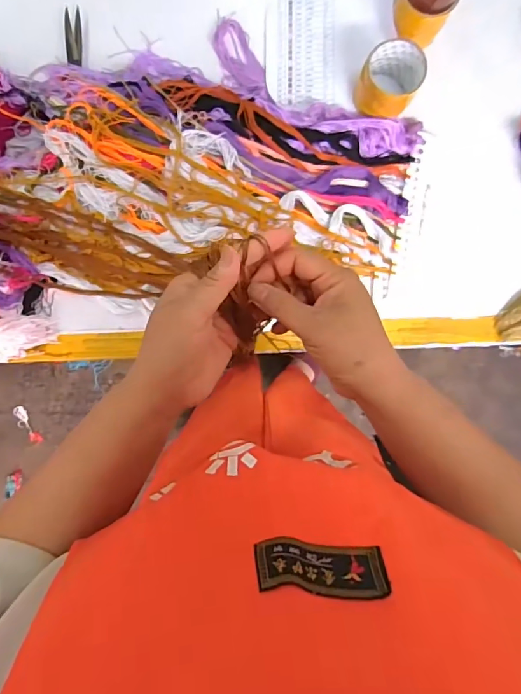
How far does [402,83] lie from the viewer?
667mm

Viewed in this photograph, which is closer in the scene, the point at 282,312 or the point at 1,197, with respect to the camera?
the point at 282,312

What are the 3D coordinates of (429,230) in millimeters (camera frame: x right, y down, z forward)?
(256, -182, 691)

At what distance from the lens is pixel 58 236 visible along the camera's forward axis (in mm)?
620

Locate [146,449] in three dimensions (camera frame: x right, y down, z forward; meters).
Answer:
(-0.086, 0.074, 0.332)

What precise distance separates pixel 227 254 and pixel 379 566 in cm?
20.8

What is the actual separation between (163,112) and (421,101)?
0.397 metres

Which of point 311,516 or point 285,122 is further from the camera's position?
point 285,122

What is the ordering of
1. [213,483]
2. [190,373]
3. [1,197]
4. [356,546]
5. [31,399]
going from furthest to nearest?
[31,399] > [1,197] > [190,373] > [213,483] > [356,546]

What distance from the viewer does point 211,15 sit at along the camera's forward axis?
0.658 m

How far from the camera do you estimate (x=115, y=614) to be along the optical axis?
20.3cm

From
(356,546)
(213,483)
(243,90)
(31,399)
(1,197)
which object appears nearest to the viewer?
(356,546)

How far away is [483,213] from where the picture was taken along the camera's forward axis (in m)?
0.704

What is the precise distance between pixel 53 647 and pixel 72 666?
0.015 metres

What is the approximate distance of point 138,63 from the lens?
0.648 m

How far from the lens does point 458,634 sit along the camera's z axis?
20.4 cm

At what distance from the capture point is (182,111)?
600mm

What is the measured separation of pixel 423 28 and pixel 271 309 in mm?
581

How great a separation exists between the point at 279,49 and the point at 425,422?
0.629 metres

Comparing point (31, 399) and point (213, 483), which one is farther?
point (31, 399)

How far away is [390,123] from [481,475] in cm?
55.2

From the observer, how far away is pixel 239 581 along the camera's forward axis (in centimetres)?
21.2

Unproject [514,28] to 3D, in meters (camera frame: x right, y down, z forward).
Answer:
(0.397, -0.503, 0.693)
